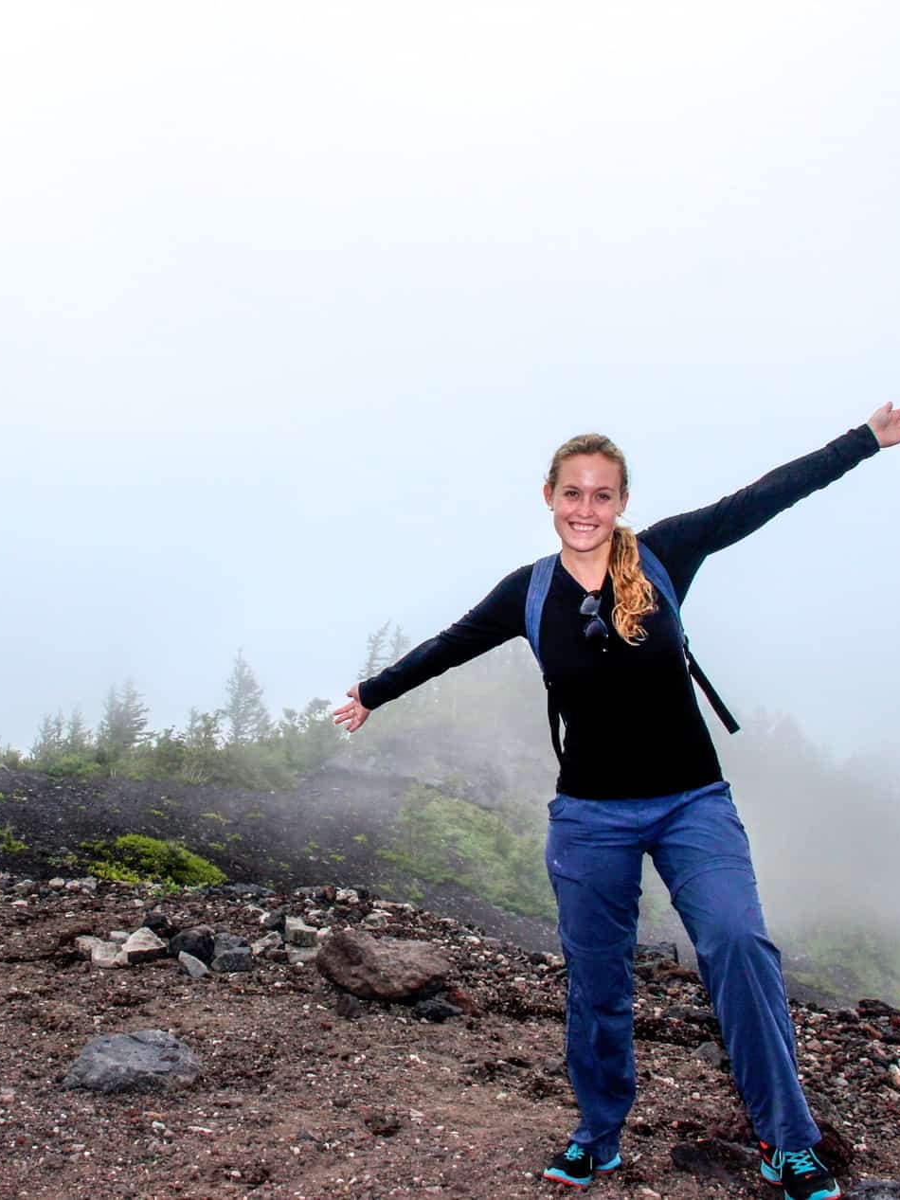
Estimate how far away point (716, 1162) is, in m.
3.88
